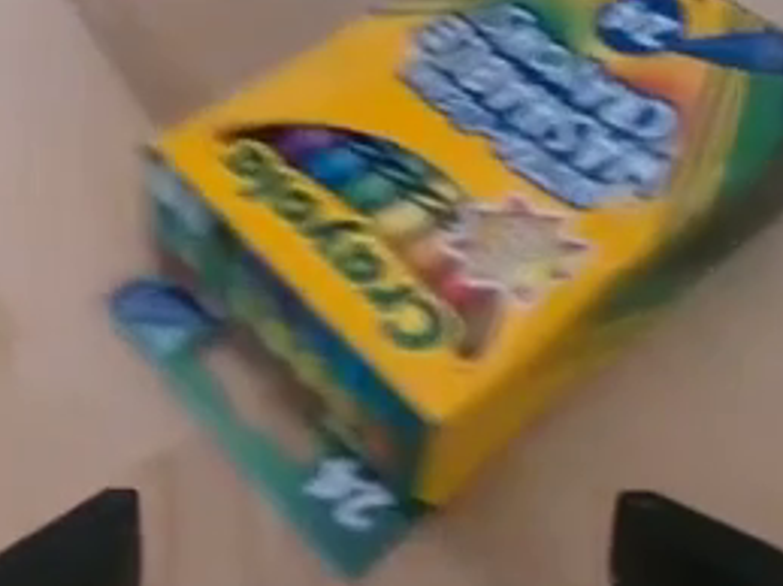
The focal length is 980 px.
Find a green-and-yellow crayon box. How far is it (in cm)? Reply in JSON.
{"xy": [467, 188], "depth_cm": 17.1}
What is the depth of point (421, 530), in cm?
16.2
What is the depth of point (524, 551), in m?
0.16
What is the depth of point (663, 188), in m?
0.17
